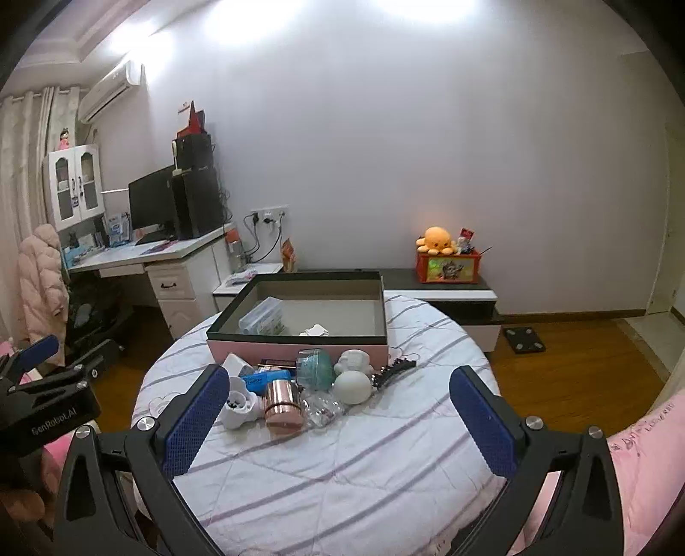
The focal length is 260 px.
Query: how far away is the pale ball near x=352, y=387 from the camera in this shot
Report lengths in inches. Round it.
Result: approximately 12 in
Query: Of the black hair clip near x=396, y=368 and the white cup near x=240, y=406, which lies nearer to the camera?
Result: the white cup
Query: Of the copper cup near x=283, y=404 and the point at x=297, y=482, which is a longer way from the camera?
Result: the copper cup near x=283, y=404
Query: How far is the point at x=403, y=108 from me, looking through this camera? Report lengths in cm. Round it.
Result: approximately 113 cm
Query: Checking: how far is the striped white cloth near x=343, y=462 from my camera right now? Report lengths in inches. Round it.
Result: approximately 9 in
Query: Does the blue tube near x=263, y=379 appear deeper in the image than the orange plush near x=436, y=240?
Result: no
